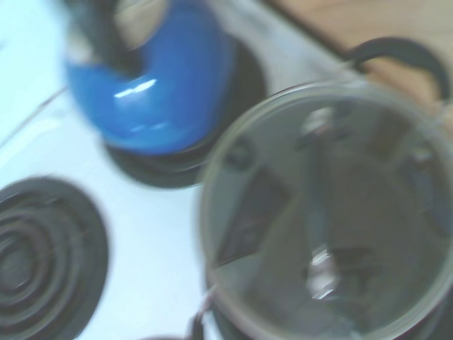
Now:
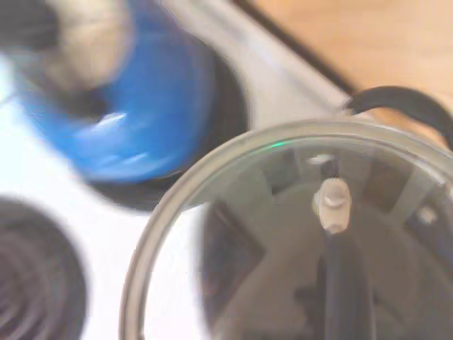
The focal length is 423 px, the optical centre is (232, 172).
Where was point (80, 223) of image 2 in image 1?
[111, 196]
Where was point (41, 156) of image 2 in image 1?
[81, 140]
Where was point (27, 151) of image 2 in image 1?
[69, 136]
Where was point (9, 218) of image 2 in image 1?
[52, 193]
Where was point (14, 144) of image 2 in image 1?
[59, 130]
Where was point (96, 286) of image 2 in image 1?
[124, 251]
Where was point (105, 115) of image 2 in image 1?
[127, 79]
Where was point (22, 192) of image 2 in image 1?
[63, 171]
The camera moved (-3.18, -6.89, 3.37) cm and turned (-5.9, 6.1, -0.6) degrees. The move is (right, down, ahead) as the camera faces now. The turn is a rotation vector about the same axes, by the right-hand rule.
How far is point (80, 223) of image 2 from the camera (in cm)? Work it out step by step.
In image 1: (111, 196)
Lens distortion: small
With the camera's turn undone = (111, 196) rotated by (5.9, -6.1, 0.6) degrees = (61, 151)
Disparity in y = 151 - 223 = -72 px
Pixels from centre = 151 - 172 = -21 px
Depth = (focal length * move down - pixels from centre * move ahead) / disparity = (423 * (-6.89) - (-21) * 3.37) / (-72) = (-2914.47 - (-70.77)) / (-72) = -2843.7 / (-72) = 39.5 cm
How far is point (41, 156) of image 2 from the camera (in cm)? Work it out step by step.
In image 1: (81, 140)
Lens distortion: small
With the camera's turn undone = (81, 140) rotated by (5.9, -6.1, 0.6) degrees = (26, 91)
Disparity in y = 91 - 156 = -65 px
Pixels from centre = 91 - 172 = -81 px
Depth = (focal length * move down - pixels from centre * move ahead) / disparity = (423 * (-6.89) - (-81) * 3.37) / (-65) = (-2914.47 - (-272.97)) / (-65) = -2641.5 / (-65) = 40.6 cm
